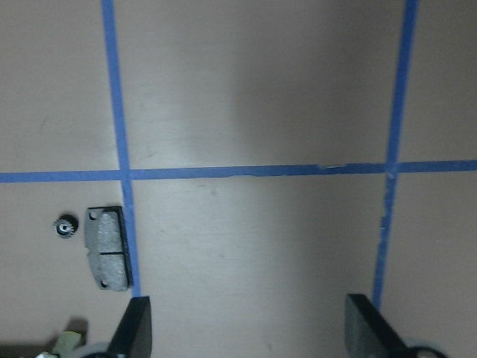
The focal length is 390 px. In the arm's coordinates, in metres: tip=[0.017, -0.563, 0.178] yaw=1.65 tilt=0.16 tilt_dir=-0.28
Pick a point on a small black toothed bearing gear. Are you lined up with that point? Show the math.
Small black toothed bearing gear: pixel (66, 225)
Where the gripper would land: (243, 176)
Gap right in the image ≈ -0.169 m
Gap up in the image ≈ -0.046 m
Image right, in the arm's axes = (cos(yaw), sin(yaw)) = (cos(1.65), sin(1.65)) = (-0.079, 0.997)
Image up, in the arm's axes = (-sin(yaw), cos(yaw)) = (-0.997, -0.079)
Move = gap right × image right + gap up × image up = -0.169 × (-0.079, 0.997) + (-0.046) × (-0.997, -0.079) = (0.059, -0.165) m
New position = tip + move = (0.017, -0.563) + (0.059, -0.165) = (0.076, -0.728) m
Length of the move = √(0.059² + (-0.165)²) = 0.175 m
Lined up (within 0.02 m)? 0.175 ≥ 0.02, so no
